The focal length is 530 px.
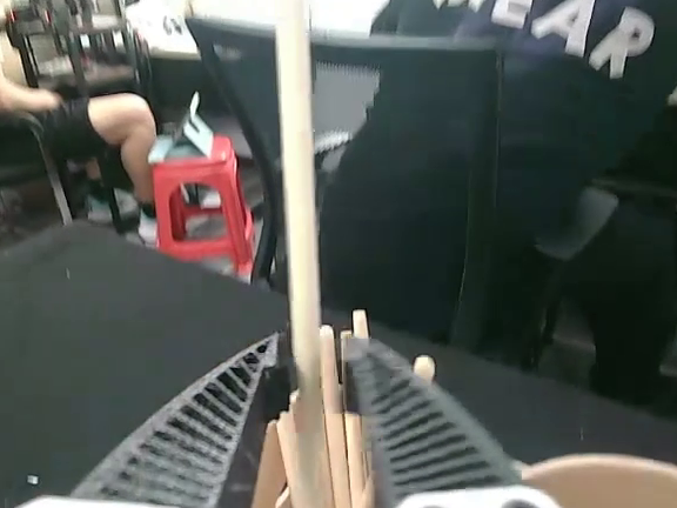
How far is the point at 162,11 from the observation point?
6.795ft

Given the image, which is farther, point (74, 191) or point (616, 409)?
point (74, 191)

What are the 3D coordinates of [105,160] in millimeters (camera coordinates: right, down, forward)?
(-755, -302, 1719)

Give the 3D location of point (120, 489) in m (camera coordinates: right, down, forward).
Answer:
(-0.033, 0.036, 0.081)

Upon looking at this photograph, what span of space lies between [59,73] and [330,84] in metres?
1.523

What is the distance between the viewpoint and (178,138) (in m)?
1.574

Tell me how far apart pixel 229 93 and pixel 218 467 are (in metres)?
0.704

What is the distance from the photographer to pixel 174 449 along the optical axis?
0.292 feet

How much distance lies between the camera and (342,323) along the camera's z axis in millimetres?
440

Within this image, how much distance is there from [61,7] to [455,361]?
1.815 metres

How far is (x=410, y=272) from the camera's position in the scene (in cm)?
70.4

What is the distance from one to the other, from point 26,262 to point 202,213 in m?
1.239

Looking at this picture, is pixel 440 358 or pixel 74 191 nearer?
pixel 440 358

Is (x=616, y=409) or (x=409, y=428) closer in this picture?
(x=409, y=428)

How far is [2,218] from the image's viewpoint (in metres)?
1.946

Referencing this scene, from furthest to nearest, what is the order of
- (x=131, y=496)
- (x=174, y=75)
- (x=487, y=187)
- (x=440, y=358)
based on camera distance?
(x=174, y=75) > (x=487, y=187) > (x=440, y=358) > (x=131, y=496)

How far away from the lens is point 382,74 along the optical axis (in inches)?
21.18

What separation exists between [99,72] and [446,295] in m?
1.569

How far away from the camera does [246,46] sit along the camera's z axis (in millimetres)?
609

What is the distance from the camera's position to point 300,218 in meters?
0.120

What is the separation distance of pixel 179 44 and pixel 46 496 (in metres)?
1.811

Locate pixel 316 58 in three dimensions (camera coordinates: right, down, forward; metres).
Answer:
(-0.023, -0.205, 0.562)

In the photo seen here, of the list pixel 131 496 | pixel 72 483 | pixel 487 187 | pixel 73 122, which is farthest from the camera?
pixel 73 122
